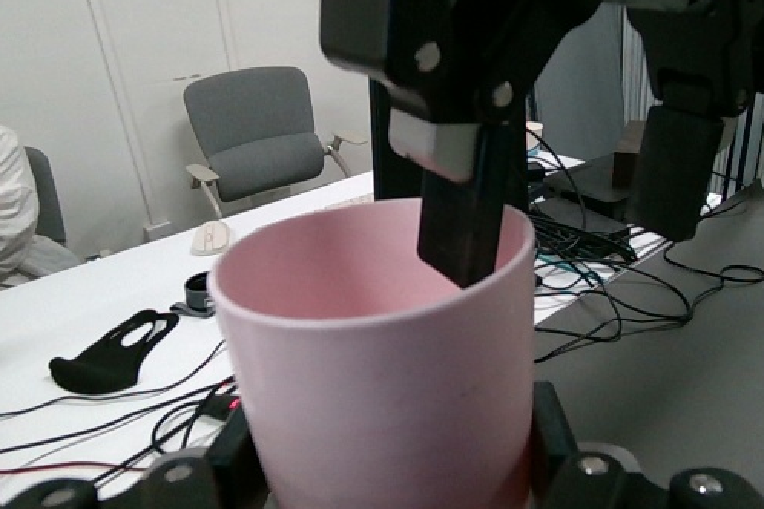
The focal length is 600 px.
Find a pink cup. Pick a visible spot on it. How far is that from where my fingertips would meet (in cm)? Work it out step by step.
Where the fingertips would meet: at (404, 434), depth ~ 16.4 cm
Pink cup: at (384, 376), depth ~ 9.3 cm
Forward = object depth - fingertip depth = 9.3 - 16.4 = -7.1 cm
Right of the fingertips ~ 0.1 cm
Down from the fingertips ~ -3.6 cm
Total distance = sqrt(forward**2 + right**2 + down**2) = sqrt((-7.1)**2 + 0.1**2 + (-3.6)**2) = 8.0 cm
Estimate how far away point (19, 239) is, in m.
1.15
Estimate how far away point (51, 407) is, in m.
0.71
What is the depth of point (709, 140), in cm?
20.3
